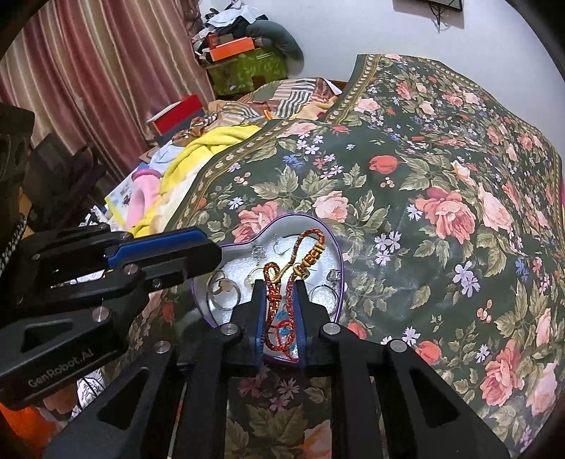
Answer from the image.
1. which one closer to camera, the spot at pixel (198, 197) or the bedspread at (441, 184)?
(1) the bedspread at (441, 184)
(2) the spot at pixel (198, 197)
1
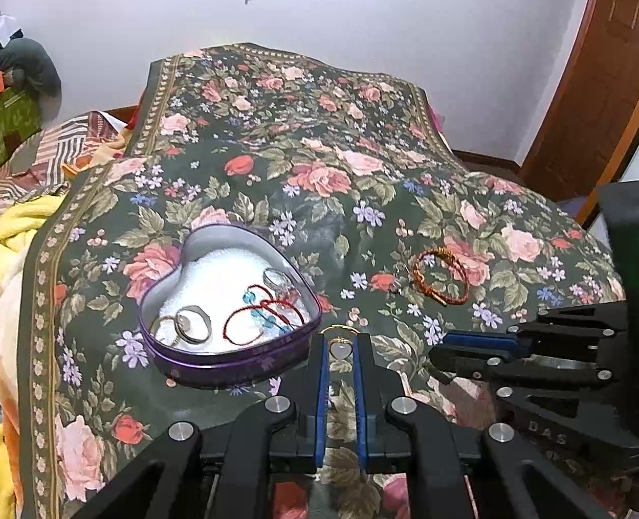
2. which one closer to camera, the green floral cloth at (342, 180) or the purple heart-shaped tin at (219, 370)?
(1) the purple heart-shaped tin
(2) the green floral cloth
1
